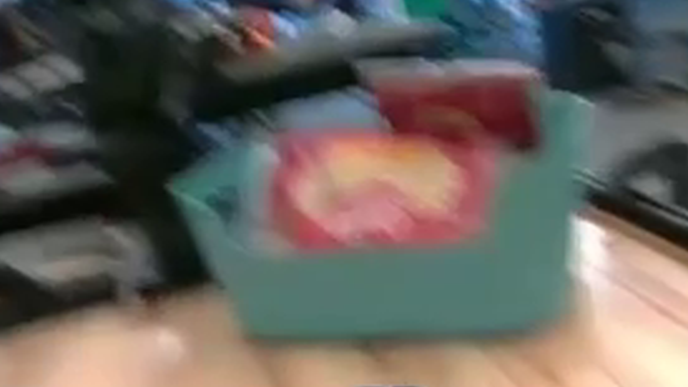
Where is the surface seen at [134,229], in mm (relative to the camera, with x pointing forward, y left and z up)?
(723, 188, -33)

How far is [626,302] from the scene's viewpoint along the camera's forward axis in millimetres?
528

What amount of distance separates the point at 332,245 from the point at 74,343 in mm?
275

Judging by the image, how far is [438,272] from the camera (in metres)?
0.501

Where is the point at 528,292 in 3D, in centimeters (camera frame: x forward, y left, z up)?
(49.5, -11.2, -6.1)

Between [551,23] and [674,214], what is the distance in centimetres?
417.6

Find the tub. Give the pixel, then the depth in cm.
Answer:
(385, 287), 51.8 cm

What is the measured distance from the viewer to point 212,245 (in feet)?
1.847

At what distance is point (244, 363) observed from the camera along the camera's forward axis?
55.8 cm

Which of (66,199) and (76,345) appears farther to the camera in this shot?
(66,199)

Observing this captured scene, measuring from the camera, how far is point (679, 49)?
440.1cm

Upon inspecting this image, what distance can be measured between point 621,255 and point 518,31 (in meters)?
4.275

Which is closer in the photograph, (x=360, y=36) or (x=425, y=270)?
(x=425, y=270)

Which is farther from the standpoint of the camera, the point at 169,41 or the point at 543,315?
the point at 169,41

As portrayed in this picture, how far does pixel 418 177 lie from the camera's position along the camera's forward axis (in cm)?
52.9

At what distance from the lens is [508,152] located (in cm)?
53.4

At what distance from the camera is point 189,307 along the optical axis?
2.237 ft

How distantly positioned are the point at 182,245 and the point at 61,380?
0.564 feet
